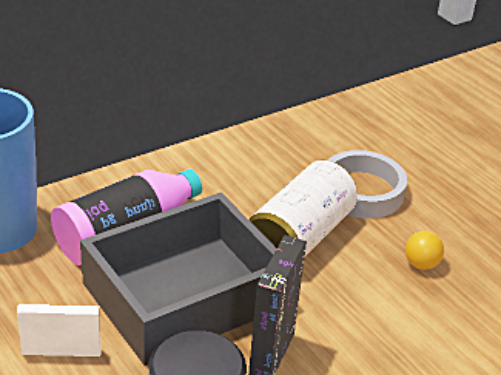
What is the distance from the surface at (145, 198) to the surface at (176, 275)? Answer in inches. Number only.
3.3
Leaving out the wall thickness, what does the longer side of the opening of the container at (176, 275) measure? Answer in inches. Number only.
5.6
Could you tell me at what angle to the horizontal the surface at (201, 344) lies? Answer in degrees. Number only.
0
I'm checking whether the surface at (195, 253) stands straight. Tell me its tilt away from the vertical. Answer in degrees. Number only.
90
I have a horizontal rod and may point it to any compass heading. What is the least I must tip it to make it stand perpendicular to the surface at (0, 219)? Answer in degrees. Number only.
4
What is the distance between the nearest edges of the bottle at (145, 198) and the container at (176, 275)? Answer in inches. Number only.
0.3
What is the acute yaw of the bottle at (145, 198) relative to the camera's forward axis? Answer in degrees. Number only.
48
